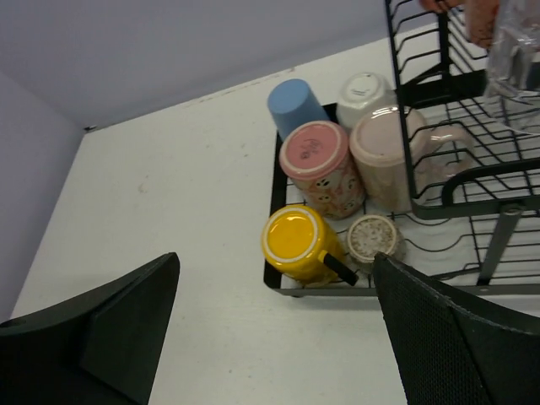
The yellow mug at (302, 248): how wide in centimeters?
7.6 cm.
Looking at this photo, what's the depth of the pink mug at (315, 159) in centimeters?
38.4 cm.
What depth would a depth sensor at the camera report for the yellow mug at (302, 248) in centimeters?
38.0 cm.
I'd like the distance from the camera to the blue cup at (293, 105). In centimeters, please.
42.2 cm.
